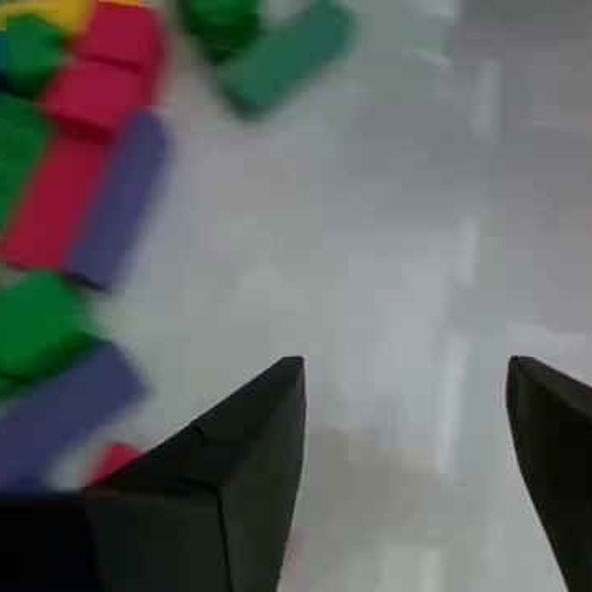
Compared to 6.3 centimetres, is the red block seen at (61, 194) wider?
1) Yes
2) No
2
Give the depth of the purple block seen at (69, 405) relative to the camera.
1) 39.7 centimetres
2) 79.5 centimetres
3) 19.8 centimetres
3
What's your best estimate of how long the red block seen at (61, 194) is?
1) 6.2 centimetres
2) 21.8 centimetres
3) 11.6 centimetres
1
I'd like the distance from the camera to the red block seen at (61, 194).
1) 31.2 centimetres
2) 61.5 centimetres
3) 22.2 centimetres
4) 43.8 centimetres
3
